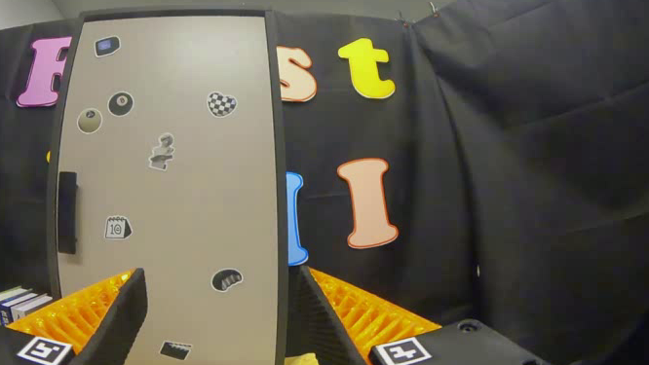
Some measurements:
> From the camera's point of view, how much farther is the spot at (41, 109) than the spot at (244, 94)? Report lengths in mm. Answer in JSON.
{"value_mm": 231}
> Compute the depth of the shoe cabinet @ (173, 193) in camera coordinates. Report lengths in mm. Answer in JSON.
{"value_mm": 414}
> Depth estimate for the spot at (448, 257), please. Report lengths in mm. Answer in JSON.
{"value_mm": 914}
> Camera distance of the dark handle @ (67, 211)? Report lengths in mm. Answer in JSON.
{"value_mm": 346}
